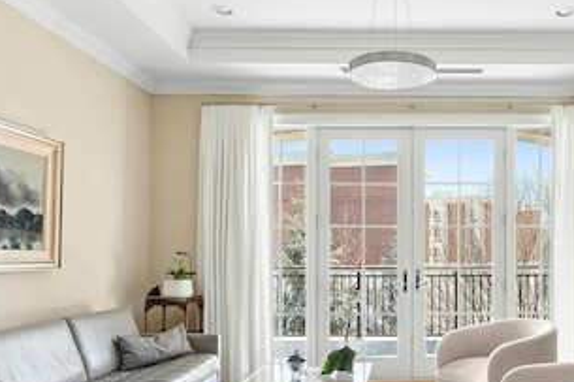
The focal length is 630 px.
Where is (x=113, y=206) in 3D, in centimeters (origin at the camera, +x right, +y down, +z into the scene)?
(-137, 14, 555)

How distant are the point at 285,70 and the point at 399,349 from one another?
2753mm

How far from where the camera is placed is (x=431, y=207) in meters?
5.85

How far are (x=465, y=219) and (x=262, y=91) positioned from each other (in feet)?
7.37

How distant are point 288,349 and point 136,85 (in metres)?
2.75

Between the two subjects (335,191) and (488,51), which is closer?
(488,51)

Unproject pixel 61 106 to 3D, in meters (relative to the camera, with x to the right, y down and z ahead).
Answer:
(-1.53, -0.57, 4.86)

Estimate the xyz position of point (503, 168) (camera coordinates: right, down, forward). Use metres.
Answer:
(2.05, -0.22, 5.76)

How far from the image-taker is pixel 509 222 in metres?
5.68

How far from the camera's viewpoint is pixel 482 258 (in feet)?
18.8

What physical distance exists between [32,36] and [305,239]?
2754 mm

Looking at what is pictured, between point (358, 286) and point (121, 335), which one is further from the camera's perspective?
point (358, 286)

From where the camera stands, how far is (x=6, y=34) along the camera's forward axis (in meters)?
4.28

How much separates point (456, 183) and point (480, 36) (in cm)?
141

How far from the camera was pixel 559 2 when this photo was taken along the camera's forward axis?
14.3 ft

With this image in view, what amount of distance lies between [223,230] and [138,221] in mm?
742

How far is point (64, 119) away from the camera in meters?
4.90

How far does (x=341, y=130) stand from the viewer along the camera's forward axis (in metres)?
6.09

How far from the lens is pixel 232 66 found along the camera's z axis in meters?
5.59

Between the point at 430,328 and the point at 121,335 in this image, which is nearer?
the point at 121,335

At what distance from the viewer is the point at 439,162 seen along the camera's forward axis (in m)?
5.88
